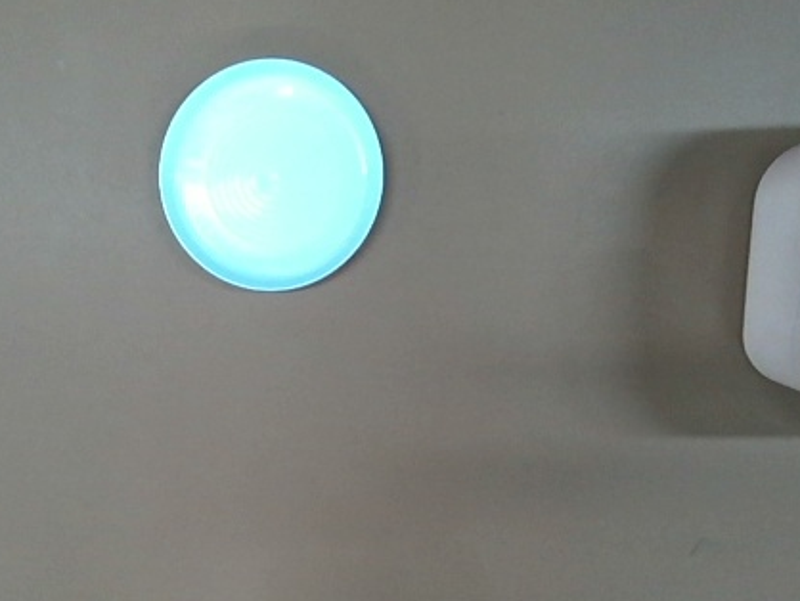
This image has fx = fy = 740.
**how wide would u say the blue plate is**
about 18.5 centimetres

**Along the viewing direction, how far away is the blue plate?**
about 62.3 centimetres

